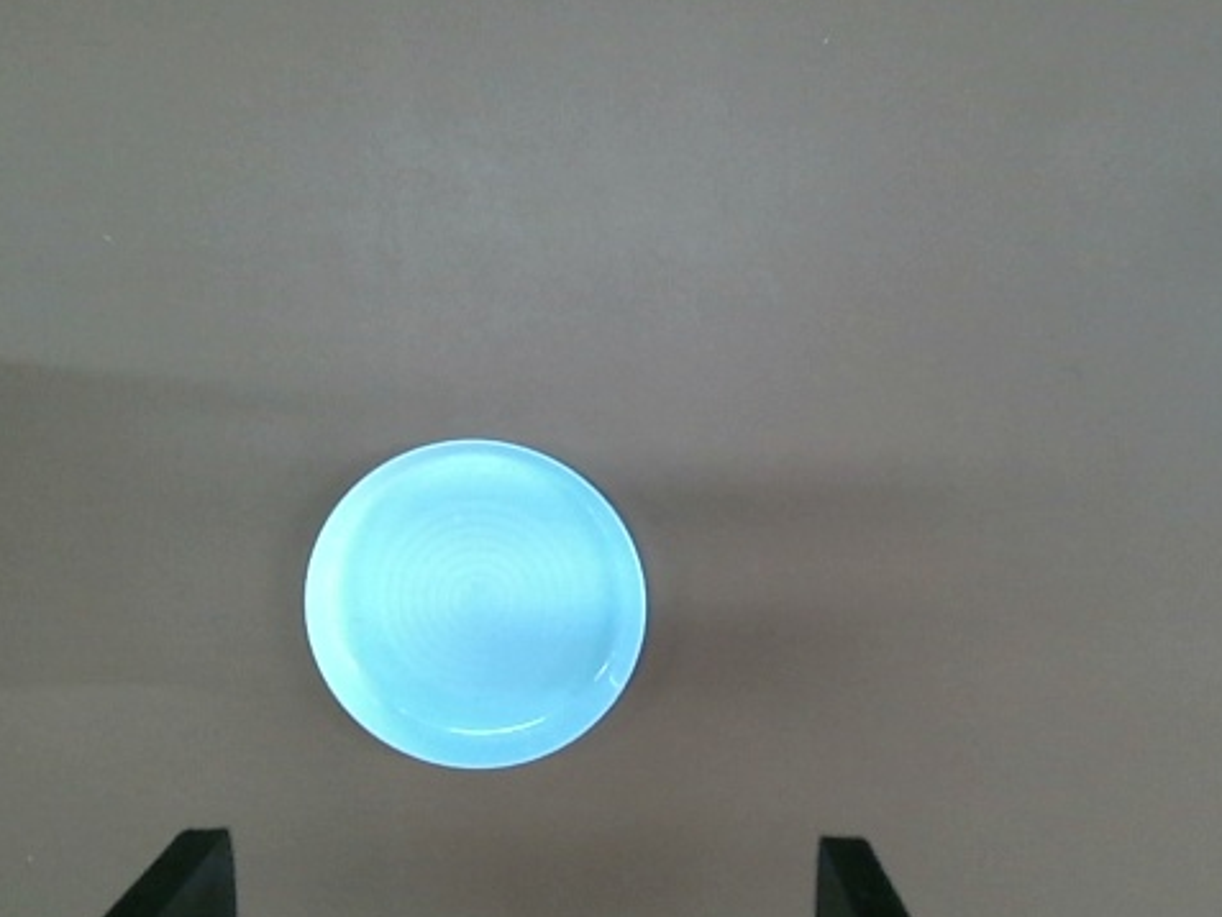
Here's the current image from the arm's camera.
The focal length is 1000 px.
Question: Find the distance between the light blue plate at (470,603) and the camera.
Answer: 55.8 cm.

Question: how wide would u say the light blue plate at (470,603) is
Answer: 18.6 cm.

